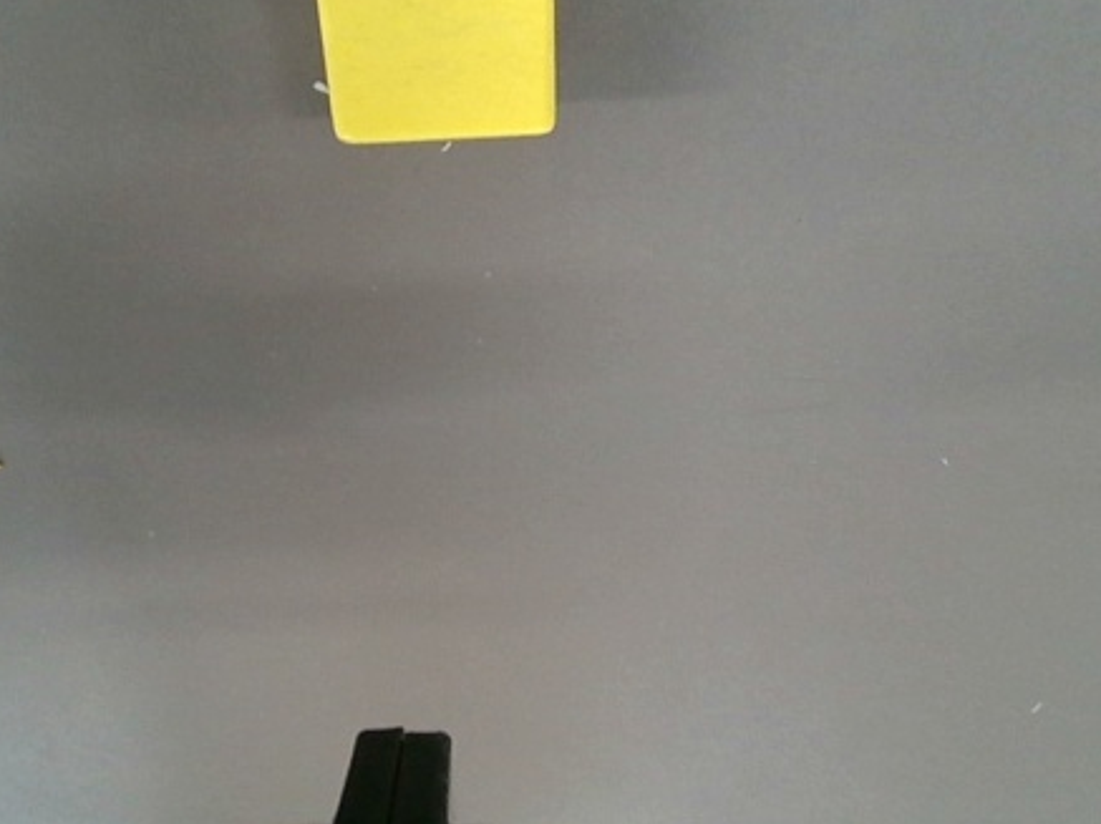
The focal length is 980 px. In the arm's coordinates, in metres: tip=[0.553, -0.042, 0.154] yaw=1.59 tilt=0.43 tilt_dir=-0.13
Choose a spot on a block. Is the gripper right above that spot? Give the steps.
Block: at (432, 13)
Spot straight below the gripper: (460, 355)
Error right in the image ≈ -0.001 m
Error up in the image ≈ 0.104 m
Image right, in the arm's axes = (cos(yaw), sin(yaw)) = (cos(1.59), sin(1.59)) = (-0.019, 1.000)
Image up, in the arm's axes = (-sin(yaw), cos(yaw)) = (-1.000, -0.019)
Move = error right × image right + error up × image up = -0.001 × (-0.019, 1.000) + 0.104 × (-1.000, -0.019) = (-0.104, -0.003) m
Goal = tip + move = (0.553, -0.042) + (-0.104, -0.003) = (0.449, -0.045) m
Distance to move = √((-0.104)² + (-0.003)²) = 0.104 m
Lined up (within 0.02 m)? 0.104 ≥ 0.02, so no
